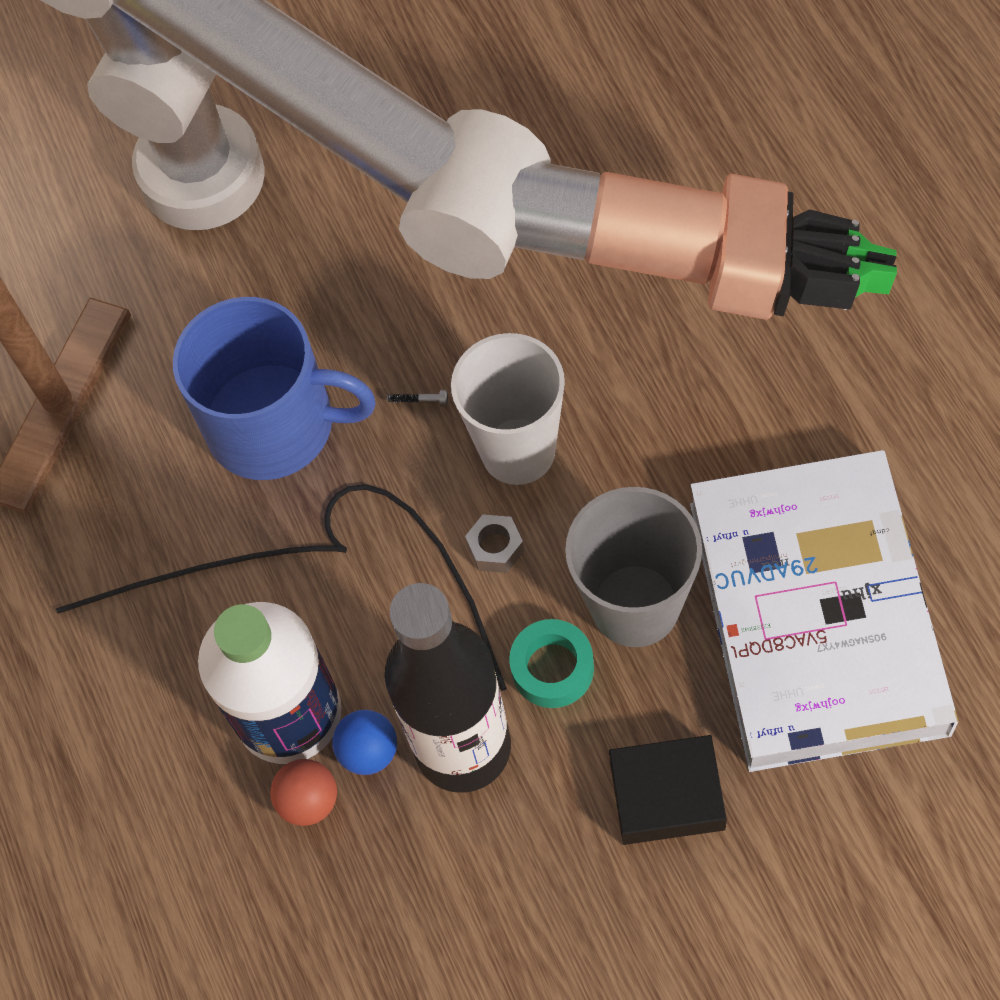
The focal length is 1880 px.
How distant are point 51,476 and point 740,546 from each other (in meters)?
0.46

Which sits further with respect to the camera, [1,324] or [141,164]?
[141,164]

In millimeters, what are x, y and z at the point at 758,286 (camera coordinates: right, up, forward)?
(148, 122, 1076)

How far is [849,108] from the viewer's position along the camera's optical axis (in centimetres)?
132.9

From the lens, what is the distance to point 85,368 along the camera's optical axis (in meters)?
1.27

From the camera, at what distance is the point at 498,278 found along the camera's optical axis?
129.4 centimetres

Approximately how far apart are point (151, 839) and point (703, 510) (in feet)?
1.30

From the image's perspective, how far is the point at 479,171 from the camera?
1.08m

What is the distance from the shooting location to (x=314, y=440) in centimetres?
123.2

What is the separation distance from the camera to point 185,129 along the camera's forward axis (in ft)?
4.00

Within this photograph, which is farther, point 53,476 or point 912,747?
point 53,476

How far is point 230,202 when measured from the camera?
51.48 inches

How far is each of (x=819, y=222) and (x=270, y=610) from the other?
398 mm

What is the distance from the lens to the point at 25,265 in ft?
4.36

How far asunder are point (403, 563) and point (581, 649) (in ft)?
0.44

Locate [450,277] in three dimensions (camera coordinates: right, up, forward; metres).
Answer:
(-0.034, 0.153, 1.297)

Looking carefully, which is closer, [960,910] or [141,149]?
[960,910]
